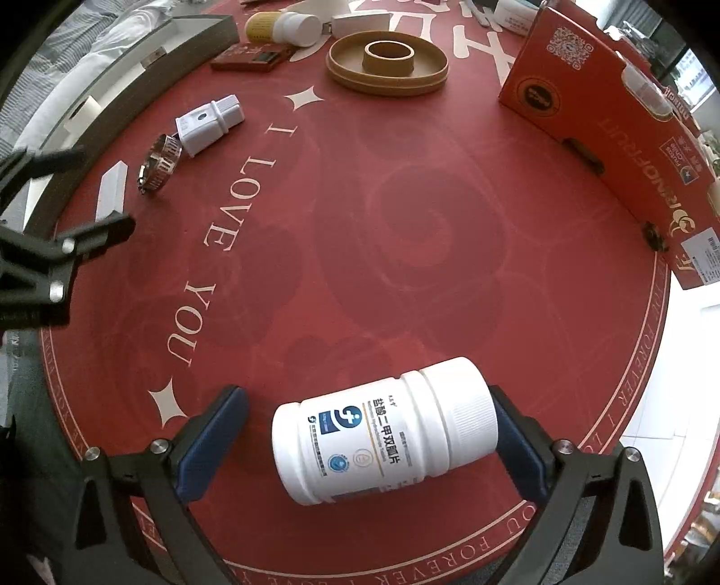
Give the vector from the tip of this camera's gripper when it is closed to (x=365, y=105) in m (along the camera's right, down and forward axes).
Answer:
(0.001, -0.155, 0.002)

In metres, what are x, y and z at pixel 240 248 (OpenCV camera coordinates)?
(-0.056, -0.028, 0.118)

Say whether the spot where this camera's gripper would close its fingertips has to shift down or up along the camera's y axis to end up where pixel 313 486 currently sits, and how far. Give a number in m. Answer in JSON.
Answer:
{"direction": "down", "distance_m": 0.020}

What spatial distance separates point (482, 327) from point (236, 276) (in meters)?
0.11

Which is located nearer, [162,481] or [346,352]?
[162,481]

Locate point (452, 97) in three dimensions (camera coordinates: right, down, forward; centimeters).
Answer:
(5.8, -13.6, 13.4)

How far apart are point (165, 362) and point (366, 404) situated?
0.335 feet

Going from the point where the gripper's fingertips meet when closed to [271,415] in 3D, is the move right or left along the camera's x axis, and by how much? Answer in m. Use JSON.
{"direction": "left", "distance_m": 0.040}

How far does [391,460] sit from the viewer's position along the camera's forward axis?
7.4 cm

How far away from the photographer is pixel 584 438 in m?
0.10

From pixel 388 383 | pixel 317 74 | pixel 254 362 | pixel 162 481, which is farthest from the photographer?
pixel 317 74

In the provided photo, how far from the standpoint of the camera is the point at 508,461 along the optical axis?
7.5 cm

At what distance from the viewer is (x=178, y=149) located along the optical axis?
0.371ft

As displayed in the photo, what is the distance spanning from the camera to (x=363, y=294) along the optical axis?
0.12m

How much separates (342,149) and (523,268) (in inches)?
4.27

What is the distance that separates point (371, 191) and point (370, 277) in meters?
0.04

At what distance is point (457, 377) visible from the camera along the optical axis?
85 mm

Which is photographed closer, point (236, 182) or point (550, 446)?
point (550, 446)

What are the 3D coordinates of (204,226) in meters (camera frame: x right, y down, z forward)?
(-0.079, -0.041, 0.120)

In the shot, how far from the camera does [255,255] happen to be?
11.7 centimetres

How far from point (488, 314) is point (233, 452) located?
0.13 m

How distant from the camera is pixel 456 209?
12.1 centimetres

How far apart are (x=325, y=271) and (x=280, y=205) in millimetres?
41

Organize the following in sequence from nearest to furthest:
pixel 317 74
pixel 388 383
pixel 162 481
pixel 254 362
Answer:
pixel 162 481 → pixel 388 383 → pixel 254 362 → pixel 317 74

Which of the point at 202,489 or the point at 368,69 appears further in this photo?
the point at 368,69

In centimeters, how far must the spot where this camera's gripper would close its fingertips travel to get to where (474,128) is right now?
15.7

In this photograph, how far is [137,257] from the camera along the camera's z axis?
0.12 m
